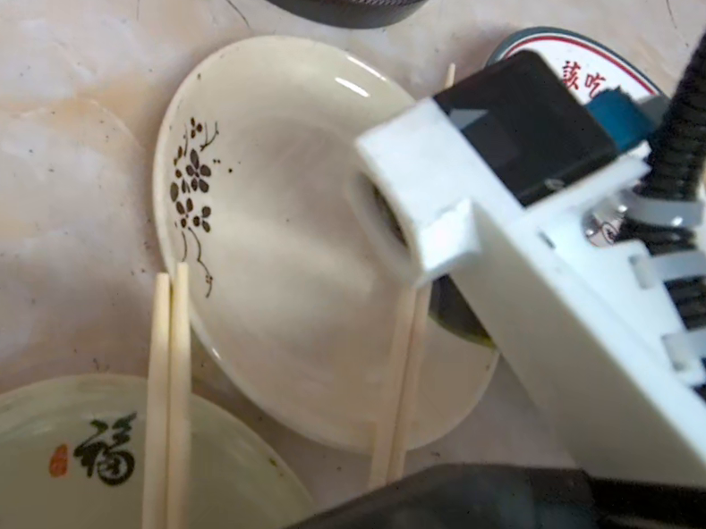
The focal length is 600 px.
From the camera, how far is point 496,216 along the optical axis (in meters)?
0.132

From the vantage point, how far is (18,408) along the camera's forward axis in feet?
0.453

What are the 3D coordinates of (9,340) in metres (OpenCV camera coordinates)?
(-0.098, 0.022, 0.157)

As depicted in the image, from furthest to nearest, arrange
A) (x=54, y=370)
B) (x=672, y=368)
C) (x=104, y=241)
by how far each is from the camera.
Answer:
(x=104, y=241) → (x=54, y=370) → (x=672, y=368)

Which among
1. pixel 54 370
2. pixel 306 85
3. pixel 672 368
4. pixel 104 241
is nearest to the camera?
pixel 672 368

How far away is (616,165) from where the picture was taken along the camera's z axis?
0.449ft

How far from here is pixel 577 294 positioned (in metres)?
0.127

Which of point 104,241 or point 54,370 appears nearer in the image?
point 54,370

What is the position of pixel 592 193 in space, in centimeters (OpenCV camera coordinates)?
(4.3, -1.4, 13.5)

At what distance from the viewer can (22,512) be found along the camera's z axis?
0.471 ft

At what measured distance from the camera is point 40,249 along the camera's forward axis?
0.557 ft

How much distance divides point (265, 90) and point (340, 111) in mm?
38

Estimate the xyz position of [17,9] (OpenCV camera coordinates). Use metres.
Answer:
(-0.118, -0.086, 0.187)

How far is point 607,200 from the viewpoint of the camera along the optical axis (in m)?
0.138

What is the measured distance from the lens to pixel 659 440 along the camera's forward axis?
12.2cm

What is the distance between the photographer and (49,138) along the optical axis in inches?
7.14

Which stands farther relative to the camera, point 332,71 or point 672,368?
point 332,71

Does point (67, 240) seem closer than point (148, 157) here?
Yes

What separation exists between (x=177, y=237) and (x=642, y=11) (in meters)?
0.433

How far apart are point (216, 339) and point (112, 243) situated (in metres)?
0.045

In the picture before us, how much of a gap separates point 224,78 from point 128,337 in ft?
0.322

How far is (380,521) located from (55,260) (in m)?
0.119

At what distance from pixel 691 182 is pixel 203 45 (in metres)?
0.171
